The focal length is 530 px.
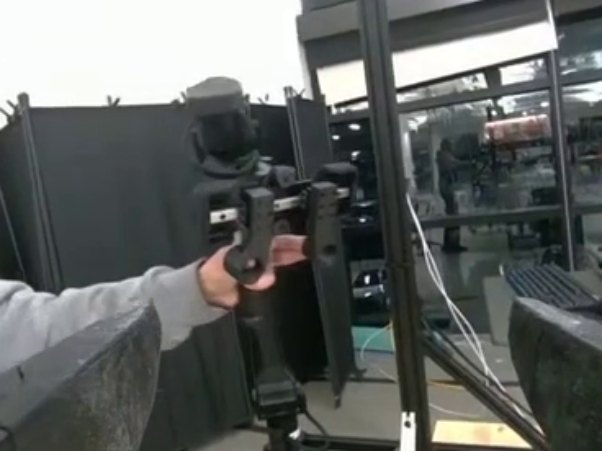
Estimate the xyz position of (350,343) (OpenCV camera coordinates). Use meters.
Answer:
(0.308, 0.732, 3.283)

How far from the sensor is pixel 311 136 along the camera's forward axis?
294.8cm

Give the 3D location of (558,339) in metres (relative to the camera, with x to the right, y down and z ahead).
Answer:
(0.043, 0.019, 0.089)

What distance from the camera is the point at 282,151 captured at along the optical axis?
301.8 centimetres

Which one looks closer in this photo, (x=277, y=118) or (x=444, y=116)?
(x=277, y=118)

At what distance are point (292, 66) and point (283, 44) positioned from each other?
14.8 centimetres

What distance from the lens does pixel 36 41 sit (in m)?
3.048

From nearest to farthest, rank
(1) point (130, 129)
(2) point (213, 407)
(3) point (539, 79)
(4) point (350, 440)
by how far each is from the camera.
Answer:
(4) point (350, 440), (1) point (130, 129), (2) point (213, 407), (3) point (539, 79)

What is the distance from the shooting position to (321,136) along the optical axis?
3.055m

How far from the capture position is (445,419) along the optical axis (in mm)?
1015

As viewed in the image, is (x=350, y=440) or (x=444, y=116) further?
(x=444, y=116)

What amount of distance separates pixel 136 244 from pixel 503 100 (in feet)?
8.126

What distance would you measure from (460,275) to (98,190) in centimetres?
237.0

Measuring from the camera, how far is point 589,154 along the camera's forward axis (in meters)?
3.412

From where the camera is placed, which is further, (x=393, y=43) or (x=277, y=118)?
(x=393, y=43)

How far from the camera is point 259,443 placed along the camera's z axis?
266.2 centimetres

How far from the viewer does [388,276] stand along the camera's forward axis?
2.727ft

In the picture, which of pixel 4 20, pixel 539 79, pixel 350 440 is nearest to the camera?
pixel 350 440

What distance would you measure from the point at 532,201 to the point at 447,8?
135.9 centimetres

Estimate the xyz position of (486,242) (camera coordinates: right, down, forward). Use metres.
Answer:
(1.236, 0.114, 3.545)

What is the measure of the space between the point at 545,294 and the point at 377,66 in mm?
931

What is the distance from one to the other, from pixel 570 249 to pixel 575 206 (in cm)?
29.3

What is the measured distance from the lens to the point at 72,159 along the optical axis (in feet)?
7.440
